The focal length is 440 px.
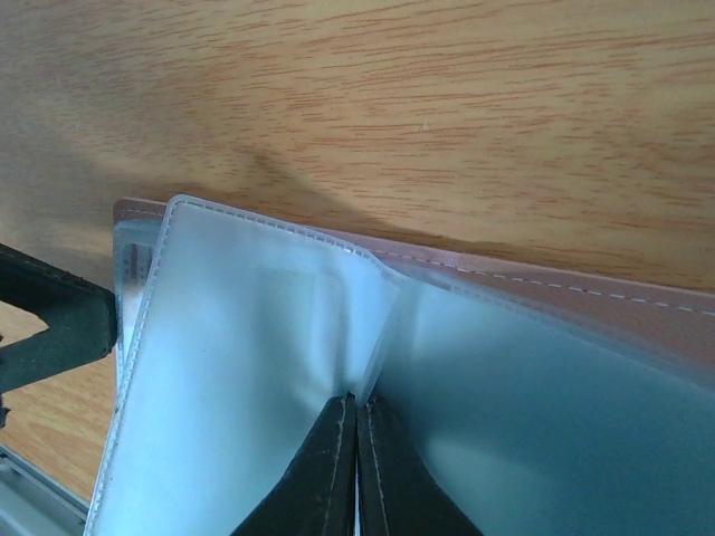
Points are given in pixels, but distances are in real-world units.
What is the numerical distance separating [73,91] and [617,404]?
16.6 centimetres

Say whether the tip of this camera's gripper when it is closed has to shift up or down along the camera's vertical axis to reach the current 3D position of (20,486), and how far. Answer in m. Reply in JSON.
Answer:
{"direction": "down", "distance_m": 0.082}

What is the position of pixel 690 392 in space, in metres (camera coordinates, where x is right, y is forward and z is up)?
(0.051, 0.066, -0.019)

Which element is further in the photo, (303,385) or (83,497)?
(83,497)

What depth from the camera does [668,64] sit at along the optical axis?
0.064 meters

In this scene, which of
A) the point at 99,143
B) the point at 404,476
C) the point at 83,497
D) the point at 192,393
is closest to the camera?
the point at 404,476

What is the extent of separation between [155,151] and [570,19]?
10.4 cm

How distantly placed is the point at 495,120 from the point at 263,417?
0.081 m

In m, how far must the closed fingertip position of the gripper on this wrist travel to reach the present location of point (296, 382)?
0.016

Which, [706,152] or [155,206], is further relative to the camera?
[155,206]

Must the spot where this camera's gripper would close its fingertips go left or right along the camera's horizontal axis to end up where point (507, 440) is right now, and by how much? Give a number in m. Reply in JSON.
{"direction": "right", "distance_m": 0.027}

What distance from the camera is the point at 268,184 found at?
0.340 ft

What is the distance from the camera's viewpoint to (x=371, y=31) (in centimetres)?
8.6

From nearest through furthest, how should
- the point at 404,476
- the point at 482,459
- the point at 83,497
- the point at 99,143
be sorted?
1. the point at 404,476
2. the point at 482,459
3. the point at 99,143
4. the point at 83,497

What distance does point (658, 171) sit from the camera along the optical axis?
6.6 cm

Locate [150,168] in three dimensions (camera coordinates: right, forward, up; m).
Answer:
(-0.058, 0.124, 0.027)

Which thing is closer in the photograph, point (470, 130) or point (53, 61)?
point (470, 130)

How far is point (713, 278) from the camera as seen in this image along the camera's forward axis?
6.5 centimetres

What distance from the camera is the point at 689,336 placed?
0.066 m

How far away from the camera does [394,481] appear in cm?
6.1

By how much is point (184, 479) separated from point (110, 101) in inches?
4.32

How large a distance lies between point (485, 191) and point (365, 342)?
0.123ft

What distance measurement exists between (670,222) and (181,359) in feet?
0.356

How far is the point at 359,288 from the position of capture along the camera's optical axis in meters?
0.090

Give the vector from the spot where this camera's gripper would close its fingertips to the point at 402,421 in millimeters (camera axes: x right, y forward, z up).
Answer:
(9, -7, 2)

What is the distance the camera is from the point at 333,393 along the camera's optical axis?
94mm

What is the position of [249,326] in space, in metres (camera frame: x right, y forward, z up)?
(-0.025, 0.103, -0.015)
